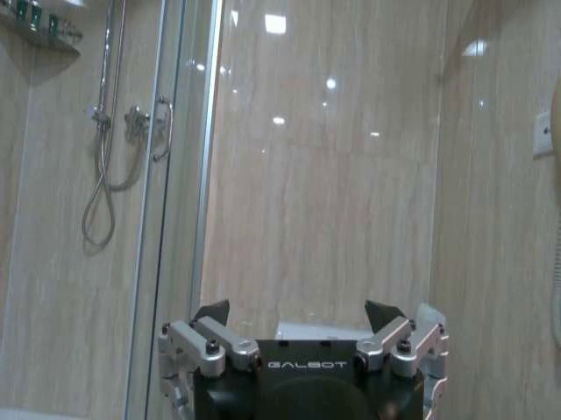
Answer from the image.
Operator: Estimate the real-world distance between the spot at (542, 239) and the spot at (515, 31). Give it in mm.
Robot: 539 mm
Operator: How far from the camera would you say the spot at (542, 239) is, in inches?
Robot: 30.9 in
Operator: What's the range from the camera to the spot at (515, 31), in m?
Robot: 0.946 m
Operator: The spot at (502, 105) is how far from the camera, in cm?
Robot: 97.4 cm
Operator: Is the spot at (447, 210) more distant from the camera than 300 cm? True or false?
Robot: false
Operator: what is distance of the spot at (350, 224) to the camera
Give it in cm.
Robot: 134.5 cm
